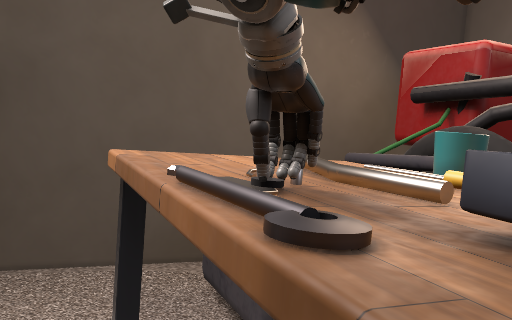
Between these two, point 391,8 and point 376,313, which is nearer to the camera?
point 376,313

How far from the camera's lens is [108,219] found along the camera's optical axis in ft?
8.338

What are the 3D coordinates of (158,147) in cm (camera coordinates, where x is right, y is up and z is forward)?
(-54.0, 6.9, 261.2)

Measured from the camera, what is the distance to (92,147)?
2.471m

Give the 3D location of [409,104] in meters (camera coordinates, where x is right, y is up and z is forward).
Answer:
(0.851, 0.308, 2.615)

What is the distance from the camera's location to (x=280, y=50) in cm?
46.0

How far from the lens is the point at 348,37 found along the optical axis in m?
3.039

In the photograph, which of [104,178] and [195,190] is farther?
[104,178]

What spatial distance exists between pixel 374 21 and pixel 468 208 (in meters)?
2.962

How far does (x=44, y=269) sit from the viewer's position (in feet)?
7.960

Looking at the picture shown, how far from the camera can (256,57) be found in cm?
47.1

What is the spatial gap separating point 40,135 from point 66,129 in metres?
0.125

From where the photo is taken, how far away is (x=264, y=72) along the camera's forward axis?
1.598 ft

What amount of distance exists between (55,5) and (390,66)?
209.4 centimetres

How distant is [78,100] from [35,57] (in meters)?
0.283

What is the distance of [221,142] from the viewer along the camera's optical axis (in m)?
2.759

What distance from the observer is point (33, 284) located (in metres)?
2.209

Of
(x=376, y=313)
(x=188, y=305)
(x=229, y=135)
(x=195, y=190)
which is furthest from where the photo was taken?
(x=229, y=135)

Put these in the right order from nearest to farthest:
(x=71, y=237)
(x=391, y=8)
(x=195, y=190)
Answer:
(x=195, y=190) < (x=71, y=237) < (x=391, y=8)

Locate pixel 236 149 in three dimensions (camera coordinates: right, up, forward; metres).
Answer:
(-0.116, 0.062, 2.802)

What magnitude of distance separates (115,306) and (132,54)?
5.870 feet

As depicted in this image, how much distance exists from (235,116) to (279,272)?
253.3 cm

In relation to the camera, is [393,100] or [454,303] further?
[393,100]
